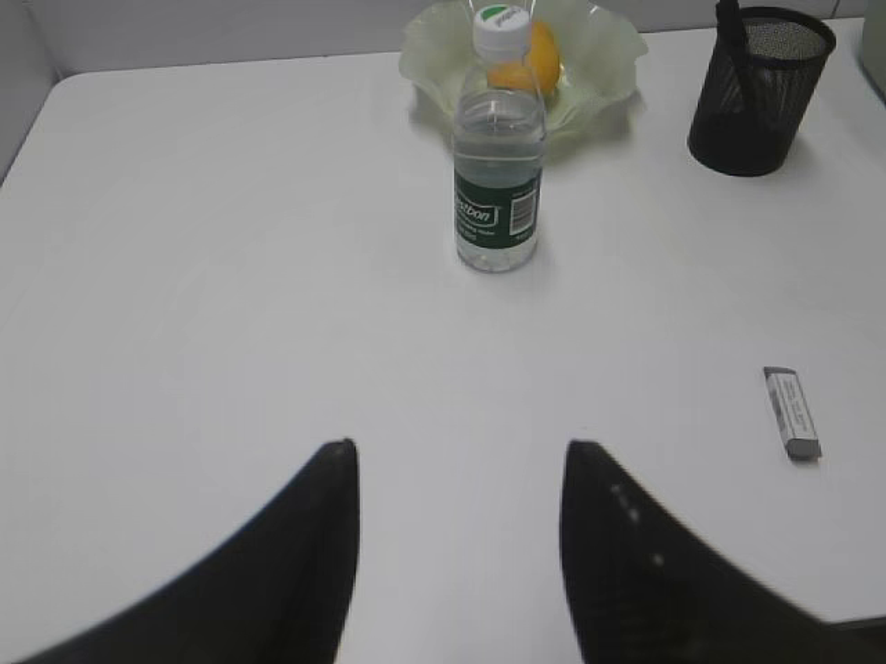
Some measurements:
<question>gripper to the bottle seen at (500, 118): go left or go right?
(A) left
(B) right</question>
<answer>B</answer>
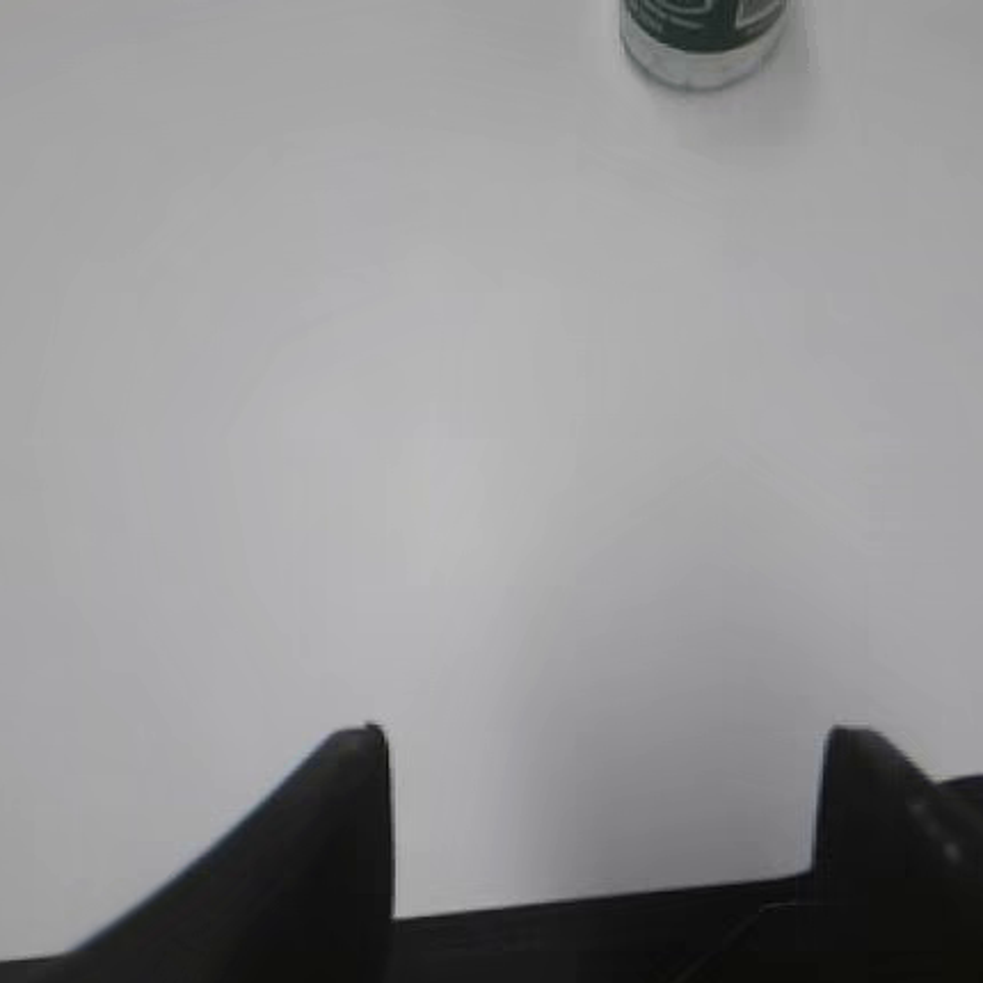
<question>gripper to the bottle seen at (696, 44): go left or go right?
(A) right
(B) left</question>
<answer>A</answer>
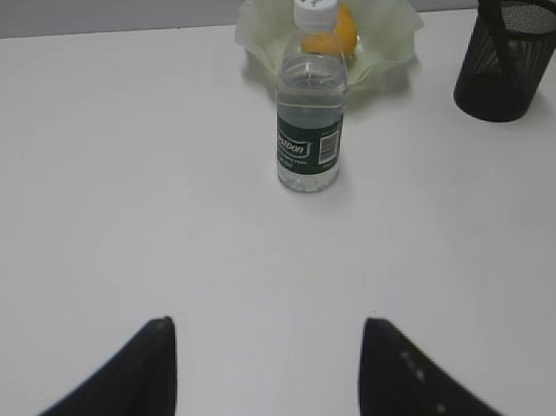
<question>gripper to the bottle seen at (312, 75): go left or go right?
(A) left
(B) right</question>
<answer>B</answer>
